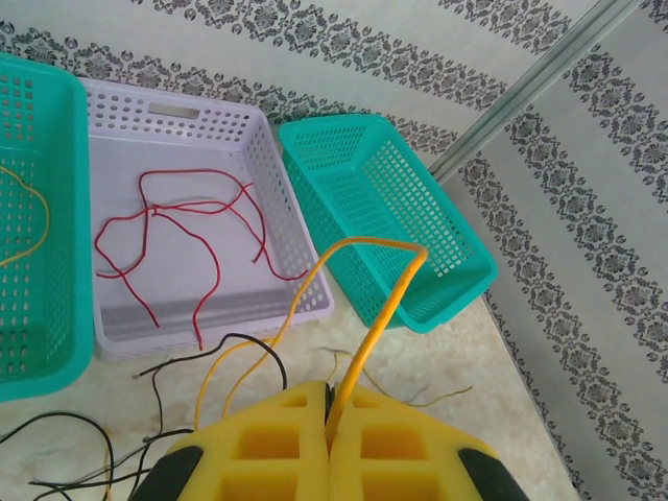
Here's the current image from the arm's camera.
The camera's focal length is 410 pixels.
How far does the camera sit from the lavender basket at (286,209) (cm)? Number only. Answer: 56.0
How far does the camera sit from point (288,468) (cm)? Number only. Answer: 6.0
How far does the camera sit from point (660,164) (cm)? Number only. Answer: 61.6
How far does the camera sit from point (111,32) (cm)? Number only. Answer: 48.2
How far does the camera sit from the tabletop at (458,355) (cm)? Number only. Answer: 67.4
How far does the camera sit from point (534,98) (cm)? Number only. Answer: 77.2
